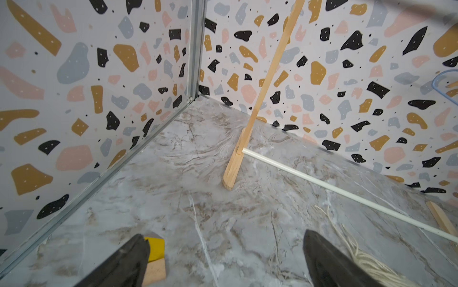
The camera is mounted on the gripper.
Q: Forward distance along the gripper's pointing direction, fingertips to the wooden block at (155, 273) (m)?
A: In the gripper's forward direction, the gap from the tips to the wooden block at (155, 273) measures 0.071 m.
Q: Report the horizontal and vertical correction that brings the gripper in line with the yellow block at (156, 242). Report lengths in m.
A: Getting the TCP in line with the yellow block at (156, 242) takes 0.112 m left and 0.154 m down.
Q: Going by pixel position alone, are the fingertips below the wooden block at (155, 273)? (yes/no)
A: No.
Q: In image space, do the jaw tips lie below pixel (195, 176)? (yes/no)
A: Yes.
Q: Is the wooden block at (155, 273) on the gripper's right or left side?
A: Relative to my fingers, the wooden block at (155, 273) is on my left.
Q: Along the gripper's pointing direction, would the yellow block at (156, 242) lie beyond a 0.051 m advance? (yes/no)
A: Yes
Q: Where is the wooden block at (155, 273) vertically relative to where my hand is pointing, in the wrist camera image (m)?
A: From the hand camera's perspective, the wooden block at (155, 273) is offset from the gripper centerline by 0.170 m down.
